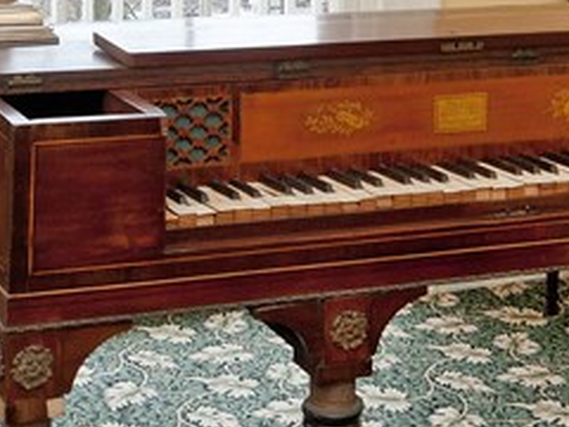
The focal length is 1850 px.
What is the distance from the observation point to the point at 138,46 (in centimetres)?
296

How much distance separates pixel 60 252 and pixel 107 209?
0.09 m

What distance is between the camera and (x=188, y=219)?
2.75 m

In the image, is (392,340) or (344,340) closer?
(344,340)

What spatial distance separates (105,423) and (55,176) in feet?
6.70

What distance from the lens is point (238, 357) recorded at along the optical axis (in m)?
5.13

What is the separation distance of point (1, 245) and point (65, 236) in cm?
10

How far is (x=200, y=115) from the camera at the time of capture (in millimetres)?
2939

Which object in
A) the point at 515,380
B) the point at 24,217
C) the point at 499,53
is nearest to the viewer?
the point at 24,217

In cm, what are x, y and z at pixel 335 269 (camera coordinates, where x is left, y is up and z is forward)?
(-8, -9, 286)

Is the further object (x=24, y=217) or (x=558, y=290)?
(x=558, y=290)

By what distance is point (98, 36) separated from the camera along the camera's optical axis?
309 cm

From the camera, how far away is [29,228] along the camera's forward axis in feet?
8.63

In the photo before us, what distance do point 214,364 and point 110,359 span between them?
0.29 metres

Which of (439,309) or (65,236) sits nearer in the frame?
(65,236)

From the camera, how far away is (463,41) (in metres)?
3.07

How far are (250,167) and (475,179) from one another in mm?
368

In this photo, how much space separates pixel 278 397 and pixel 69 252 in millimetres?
2188

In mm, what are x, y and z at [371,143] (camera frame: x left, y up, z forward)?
(-142, 115, 3036)

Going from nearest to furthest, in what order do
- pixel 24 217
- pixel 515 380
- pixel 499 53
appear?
pixel 24 217
pixel 499 53
pixel 515 380

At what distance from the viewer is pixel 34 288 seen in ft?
8.72

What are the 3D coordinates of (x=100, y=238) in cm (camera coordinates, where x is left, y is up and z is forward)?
(26, -4, 268)

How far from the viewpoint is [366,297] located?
290 cm
